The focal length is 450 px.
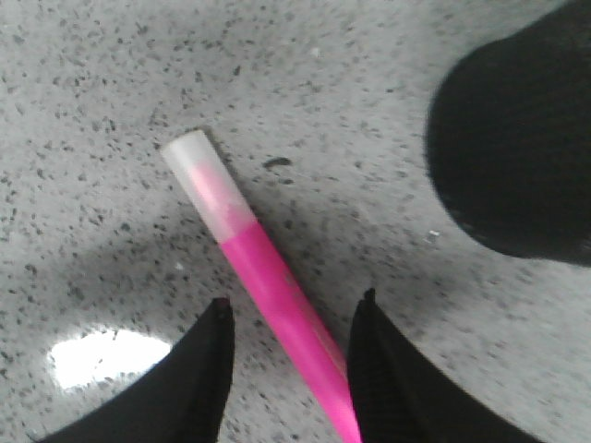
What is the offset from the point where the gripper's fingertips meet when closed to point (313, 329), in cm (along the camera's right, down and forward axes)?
(0.6, 0.8, 3.2)

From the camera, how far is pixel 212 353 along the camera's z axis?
9.8cm

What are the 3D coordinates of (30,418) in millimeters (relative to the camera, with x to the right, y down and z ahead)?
(-84, 68, 146)

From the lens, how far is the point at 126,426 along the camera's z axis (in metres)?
0.062

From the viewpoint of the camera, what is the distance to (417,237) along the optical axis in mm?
165

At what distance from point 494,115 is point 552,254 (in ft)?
0.150

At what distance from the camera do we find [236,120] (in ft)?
0.507

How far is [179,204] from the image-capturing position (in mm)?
152

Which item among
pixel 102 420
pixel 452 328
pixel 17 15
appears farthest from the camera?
pixel 452 328

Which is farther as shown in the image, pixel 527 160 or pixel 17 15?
pixel 17 15

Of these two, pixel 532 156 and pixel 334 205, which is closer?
pixel 532 156

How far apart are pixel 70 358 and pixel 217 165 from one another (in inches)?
3.06

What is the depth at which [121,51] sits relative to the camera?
0.489 feet

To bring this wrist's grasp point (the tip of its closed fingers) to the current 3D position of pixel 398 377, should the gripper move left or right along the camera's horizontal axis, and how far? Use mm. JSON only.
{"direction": "right", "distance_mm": 20}

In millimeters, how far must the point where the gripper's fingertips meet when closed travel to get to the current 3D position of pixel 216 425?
29

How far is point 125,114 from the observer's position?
0.149m

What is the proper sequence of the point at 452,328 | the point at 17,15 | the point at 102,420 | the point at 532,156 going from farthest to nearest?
the point at 452,328 → the point at 17,15 → the point at 532,156 → the point at 102,420

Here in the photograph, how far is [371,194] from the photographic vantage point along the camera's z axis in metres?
0.162

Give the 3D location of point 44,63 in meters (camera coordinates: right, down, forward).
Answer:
(-0.079, -0.044, 0.145)

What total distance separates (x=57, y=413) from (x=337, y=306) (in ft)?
0.319

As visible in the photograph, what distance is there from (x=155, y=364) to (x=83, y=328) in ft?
0.267

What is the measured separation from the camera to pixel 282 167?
0.157m

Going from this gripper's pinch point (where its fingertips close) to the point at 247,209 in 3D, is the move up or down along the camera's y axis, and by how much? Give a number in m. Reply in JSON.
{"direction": "up", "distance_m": 0.031}

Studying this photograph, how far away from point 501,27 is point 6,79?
17.2 centimetres

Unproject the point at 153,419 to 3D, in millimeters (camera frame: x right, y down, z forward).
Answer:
(-20, 30, 65)

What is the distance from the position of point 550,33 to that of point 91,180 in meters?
0.139

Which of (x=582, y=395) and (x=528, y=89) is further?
(x=582, y=395)
